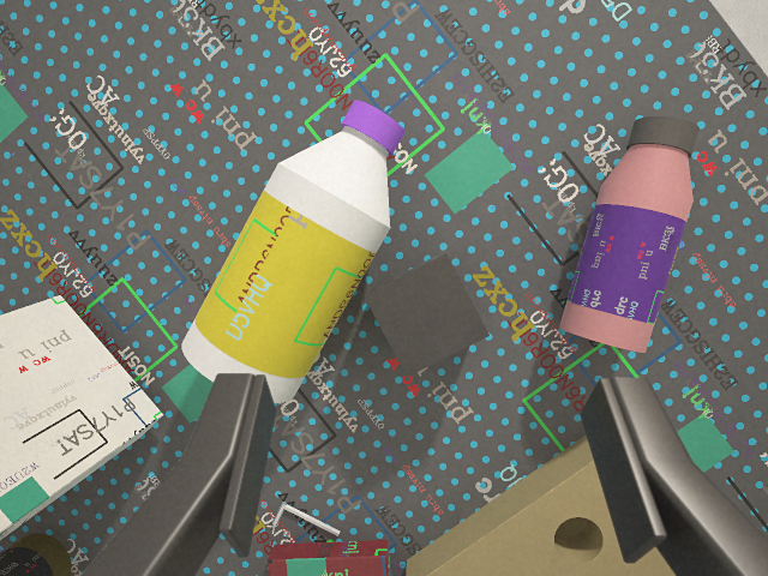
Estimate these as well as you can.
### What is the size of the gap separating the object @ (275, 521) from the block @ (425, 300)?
4.6 inches

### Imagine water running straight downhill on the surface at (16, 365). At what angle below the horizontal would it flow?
69 degrees

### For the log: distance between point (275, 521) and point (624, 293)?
9.4 inches

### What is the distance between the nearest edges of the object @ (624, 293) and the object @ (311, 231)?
4.0 inches

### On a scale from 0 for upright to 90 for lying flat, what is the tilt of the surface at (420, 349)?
90 degrees

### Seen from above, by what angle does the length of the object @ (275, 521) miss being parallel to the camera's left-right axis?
26 degrees

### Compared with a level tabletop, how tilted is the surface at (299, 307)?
30 degrees

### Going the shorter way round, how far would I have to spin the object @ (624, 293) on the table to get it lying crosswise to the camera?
76 degrees

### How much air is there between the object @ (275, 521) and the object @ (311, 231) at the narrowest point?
3.2 inches

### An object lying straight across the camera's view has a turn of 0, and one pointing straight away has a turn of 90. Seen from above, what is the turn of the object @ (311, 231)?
60 degrees

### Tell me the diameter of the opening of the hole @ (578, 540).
1.0 inches

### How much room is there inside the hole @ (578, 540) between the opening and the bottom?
0.9 inches

